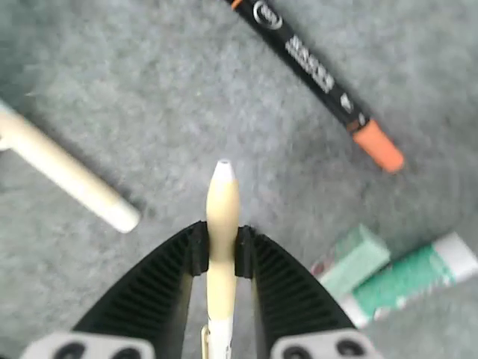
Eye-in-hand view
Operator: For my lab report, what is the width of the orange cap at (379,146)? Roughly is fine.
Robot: 0.01 m
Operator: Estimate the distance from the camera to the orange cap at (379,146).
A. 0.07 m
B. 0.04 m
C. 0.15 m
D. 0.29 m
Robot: C
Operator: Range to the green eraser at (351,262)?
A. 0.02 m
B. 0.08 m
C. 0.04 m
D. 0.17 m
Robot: D
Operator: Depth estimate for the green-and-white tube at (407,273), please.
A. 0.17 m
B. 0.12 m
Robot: A
